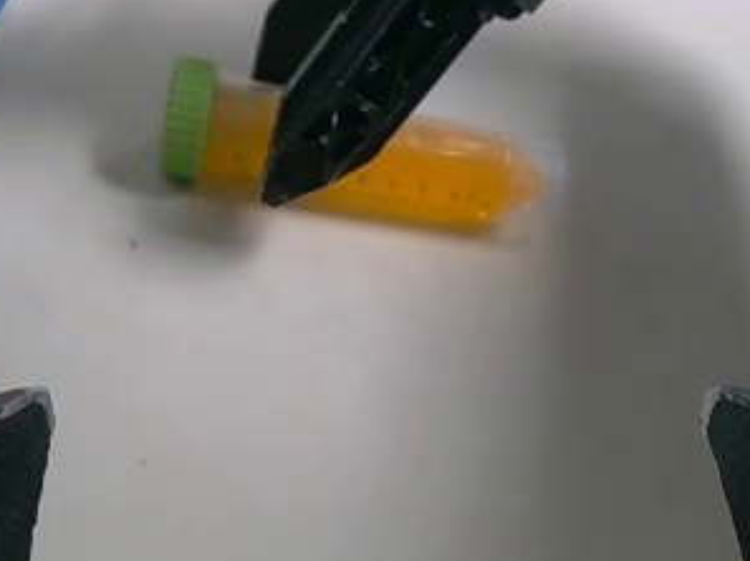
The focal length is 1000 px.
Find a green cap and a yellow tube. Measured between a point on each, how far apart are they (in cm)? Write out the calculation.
Green cap: pixel (195, 82), depth ≈ 26.8 cm
Yellow tube: pixel (443, 175), depth ≈ 28.1 cm
Difference across the image ≈ 7.2 cm
Depth difference = 28.1 − 26.8 = 1.3 cm
Straight-line distance = √(difference across the image² + depth difference²) = √(7.2² + 1.3²) = 7.3 cm
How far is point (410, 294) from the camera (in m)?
0.267
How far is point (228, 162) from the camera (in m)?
0.275
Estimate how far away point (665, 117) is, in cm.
37.9
